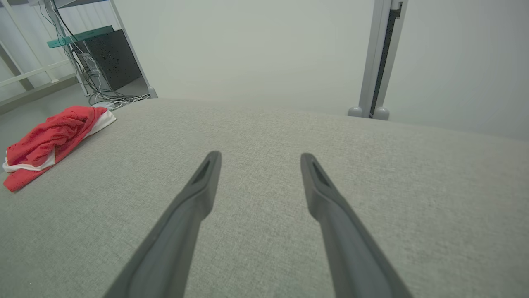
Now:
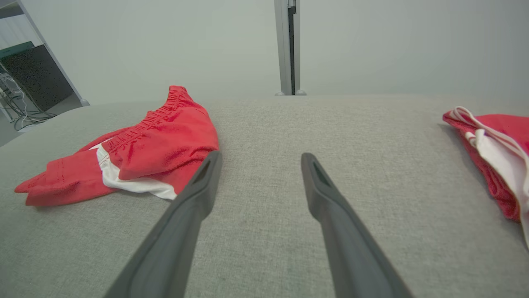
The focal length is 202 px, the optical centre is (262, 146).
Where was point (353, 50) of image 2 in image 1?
[466, 70]
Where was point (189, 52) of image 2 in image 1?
[261, 52]
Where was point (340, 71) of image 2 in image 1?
[441, 93]
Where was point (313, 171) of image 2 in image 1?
on the gripper
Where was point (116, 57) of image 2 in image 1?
[187, 50]
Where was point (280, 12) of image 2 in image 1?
[380, 14]
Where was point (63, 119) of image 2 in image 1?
[134, 111]
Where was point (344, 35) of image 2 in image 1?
[458, 51]
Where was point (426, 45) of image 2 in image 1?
out of view
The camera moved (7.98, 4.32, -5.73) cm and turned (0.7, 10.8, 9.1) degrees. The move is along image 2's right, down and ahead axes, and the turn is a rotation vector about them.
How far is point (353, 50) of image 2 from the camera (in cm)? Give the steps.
Match in image 1: (466, 70)
Lens distortion: too large to triangulate
Depth ≈ 56.2 cm
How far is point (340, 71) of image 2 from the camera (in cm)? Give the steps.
Match in image 1: (441, 93)
Lens distortion: too large to triangulate
Depth ≈ 60.6 cm
